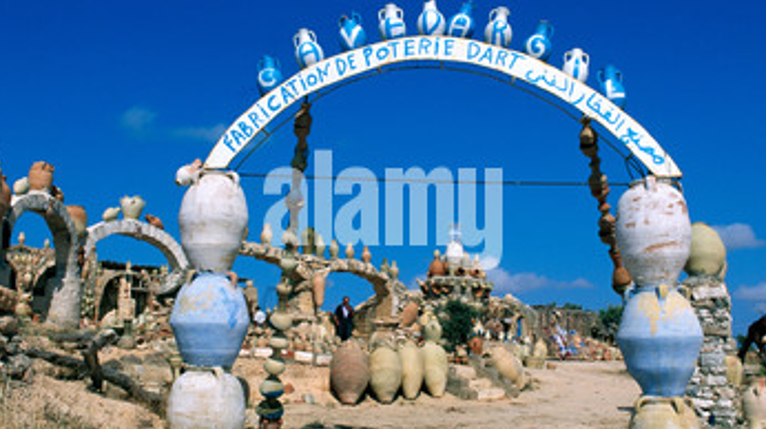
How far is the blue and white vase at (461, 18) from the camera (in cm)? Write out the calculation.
Opposite edges: (466, 1), (466, 37)
True size ≈ 37.9 cm
Size in pixels = 37 - 1 = 36 px
Focal length ≈ 720 px
Distance from the camera = focal length · true size / size in pixels = 720 · 37.9 / 36 = 758.0 cm
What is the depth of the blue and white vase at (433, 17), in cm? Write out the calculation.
Opposite edges: (431, 0), (431, 35)
True size ≈ 39.0 cm
Size in pixels = 35 - 0 = 35 px
Distance from the camera = focal length · true size / size in pixels = 720 · 39.0 / 35 = 802.3 cm
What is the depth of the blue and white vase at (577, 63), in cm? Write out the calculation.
Opposite edges: (579, 48), (579, 81)
True size ≈ 34.7 cm
Size in pixels = 81 - 48 = 33 px
Distance from the camera = focal length · true size / size in pixels = 720 · 34.7 / 33 = 757.1 cm
